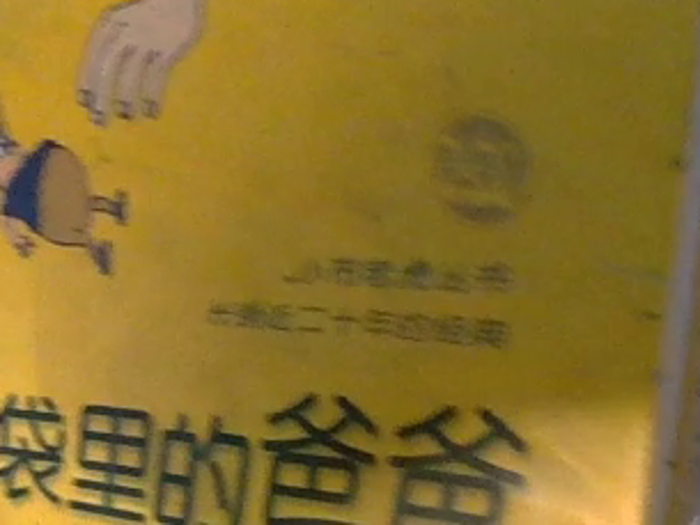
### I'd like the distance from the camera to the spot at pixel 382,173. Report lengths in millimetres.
About 86 mm from the camera.

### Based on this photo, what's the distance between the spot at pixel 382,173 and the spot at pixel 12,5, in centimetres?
5.0 cm

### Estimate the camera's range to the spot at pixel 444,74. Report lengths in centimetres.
8.1 cm or so.

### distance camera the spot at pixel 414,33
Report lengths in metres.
Looks like 0.082 m.

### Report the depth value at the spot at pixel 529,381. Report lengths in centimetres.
Approximately 8.4 cm.

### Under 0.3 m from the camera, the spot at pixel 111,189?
Yep

